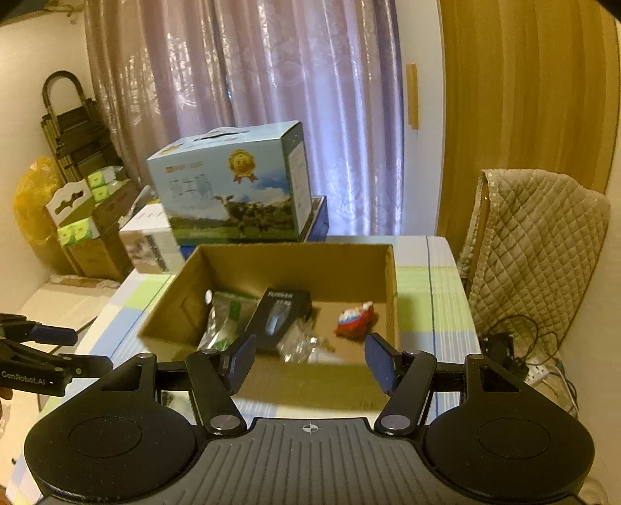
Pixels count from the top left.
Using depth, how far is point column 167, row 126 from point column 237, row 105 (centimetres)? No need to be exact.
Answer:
approx. 50 centimetres
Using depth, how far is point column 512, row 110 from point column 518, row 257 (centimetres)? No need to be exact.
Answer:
approx. 33 centimetres
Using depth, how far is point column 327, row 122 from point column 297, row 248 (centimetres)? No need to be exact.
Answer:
approx. 107 centimetres
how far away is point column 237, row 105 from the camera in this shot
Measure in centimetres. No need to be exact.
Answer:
approx. 126 centimetres
